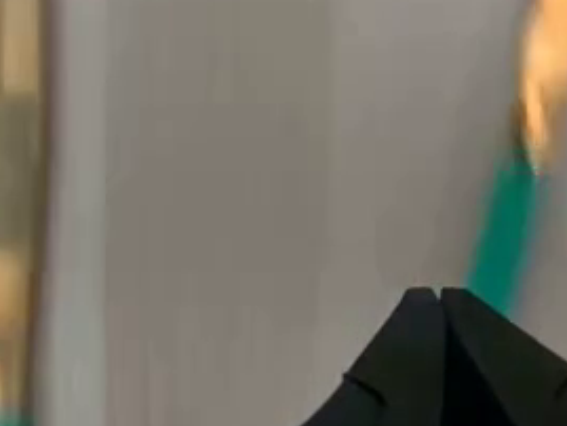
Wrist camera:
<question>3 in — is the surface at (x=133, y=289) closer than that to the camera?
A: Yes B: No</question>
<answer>B</answer>
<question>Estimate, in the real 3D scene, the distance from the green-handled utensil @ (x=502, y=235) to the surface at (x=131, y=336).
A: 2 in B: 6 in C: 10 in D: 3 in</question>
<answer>D</answer>
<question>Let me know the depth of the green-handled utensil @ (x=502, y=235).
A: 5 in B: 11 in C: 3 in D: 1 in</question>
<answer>A</answer>
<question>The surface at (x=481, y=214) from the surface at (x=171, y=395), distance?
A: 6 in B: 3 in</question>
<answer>B</answer>
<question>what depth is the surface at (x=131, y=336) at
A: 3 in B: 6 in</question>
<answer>B</answer>
